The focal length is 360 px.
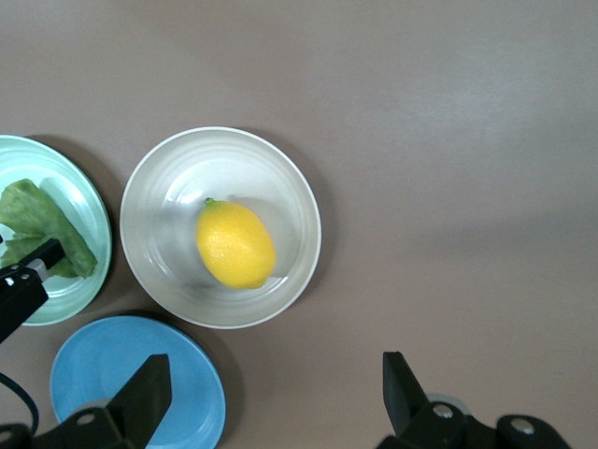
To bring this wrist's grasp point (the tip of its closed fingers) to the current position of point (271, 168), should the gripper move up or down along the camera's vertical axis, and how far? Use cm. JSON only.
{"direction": "up", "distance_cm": 11.3}

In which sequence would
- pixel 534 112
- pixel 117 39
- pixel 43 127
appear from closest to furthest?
1. pixel 534 112
2. pixel 117 39
3. pixel 43 127

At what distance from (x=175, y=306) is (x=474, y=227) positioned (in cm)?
30.9

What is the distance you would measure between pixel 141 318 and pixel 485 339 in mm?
354

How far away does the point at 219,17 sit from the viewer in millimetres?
334

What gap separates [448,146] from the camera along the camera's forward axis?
0.34 m

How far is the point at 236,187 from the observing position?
354 mm

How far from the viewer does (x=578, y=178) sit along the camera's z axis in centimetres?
33.0

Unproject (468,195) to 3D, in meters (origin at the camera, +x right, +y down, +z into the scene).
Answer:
(0.159, -0.029, 0.343)

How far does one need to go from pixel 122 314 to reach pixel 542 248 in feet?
1.45

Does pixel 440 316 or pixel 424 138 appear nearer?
pixel 424 138

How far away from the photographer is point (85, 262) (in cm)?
36.7

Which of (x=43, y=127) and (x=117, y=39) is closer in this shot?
(x=117, y=39)

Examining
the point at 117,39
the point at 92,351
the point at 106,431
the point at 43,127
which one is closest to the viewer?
the point at 106,431

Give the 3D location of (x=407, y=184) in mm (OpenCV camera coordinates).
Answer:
(102, -39, 346)

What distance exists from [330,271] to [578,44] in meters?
0.30

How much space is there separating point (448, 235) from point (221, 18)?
0.30 metres

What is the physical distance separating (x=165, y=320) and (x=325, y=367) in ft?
0.60

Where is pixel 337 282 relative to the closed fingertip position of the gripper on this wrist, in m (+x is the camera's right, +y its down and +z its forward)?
(0.048, -0.002, 0.207)

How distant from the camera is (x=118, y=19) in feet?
1.13

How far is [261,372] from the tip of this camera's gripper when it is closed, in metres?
0.26

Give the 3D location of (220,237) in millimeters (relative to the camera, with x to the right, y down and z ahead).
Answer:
(-69, 9, 306)

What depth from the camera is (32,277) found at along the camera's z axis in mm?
298

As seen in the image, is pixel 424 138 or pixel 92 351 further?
pixel 92 351

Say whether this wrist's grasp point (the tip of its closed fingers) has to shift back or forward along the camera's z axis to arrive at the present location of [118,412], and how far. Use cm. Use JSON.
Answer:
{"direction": "back", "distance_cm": 5.2}

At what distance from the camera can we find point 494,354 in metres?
0.37

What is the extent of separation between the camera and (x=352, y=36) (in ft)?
1.07
